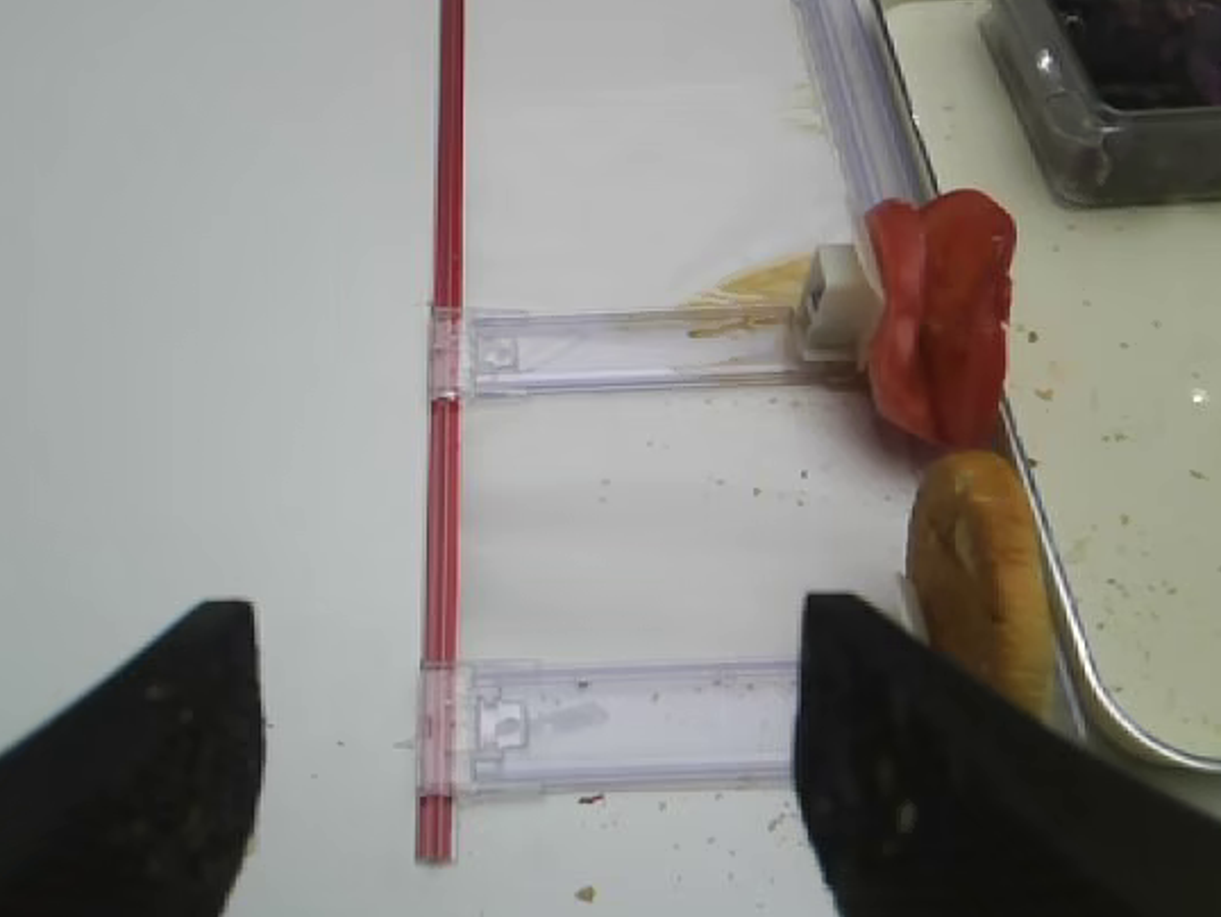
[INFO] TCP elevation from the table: 0.213 m
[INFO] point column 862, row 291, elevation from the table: 0.045 m
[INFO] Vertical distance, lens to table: 0.329 m
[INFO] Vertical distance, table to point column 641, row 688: 0.000 m
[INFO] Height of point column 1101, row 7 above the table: 0.031 m
